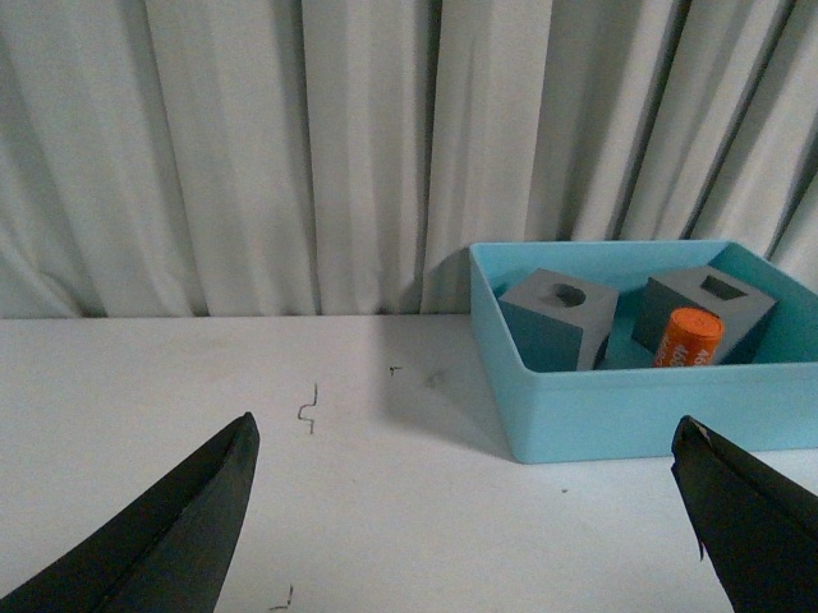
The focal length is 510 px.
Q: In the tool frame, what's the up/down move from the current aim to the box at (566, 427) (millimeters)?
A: Down 210 mm.
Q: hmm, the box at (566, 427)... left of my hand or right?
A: Right.
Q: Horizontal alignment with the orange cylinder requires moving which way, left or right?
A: Right.
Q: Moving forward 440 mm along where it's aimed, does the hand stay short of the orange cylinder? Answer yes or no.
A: No.
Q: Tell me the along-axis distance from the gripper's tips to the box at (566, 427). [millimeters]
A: 227 mm.
